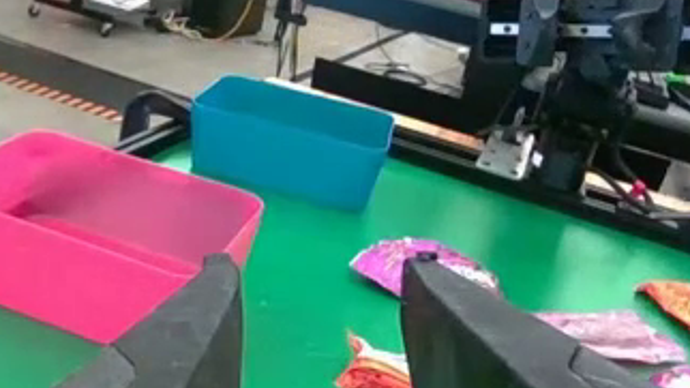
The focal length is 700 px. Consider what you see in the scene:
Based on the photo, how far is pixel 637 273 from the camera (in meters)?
0.661

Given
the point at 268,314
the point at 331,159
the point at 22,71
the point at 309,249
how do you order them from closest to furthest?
1. the point at 268,314
2. the point at 309,249
3. the point at 331,159
4. the point at 22,71

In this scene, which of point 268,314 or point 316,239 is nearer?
point 268,314

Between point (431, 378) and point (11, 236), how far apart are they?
1.119 feet

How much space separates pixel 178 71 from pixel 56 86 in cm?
76.5

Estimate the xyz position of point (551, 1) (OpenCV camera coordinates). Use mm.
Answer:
(162, -154, 568)

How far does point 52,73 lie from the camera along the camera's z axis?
3273 millimetres

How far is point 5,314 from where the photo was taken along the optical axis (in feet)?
1.307

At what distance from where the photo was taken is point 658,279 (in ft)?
2.148

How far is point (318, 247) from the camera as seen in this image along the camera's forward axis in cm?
56.4

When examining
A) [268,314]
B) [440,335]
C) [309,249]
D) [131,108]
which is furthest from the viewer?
[131,108]

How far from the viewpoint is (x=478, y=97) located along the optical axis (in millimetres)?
1510

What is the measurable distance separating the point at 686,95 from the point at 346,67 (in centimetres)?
79.5

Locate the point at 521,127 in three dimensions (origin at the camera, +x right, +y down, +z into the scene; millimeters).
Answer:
(219, -85, 903)

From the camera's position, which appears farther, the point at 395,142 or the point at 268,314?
the point at 395,142

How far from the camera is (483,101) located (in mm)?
1508

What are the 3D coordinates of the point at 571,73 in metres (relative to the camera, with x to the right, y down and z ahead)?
(0.221, -0.120, 0.713)

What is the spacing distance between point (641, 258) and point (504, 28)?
262 mm

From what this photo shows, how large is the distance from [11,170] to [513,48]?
41.4 cm

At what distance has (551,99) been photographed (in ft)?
2.372

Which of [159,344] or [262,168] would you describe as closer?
[159,344]

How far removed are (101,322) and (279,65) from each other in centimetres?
97.4

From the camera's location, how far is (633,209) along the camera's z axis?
0.761m
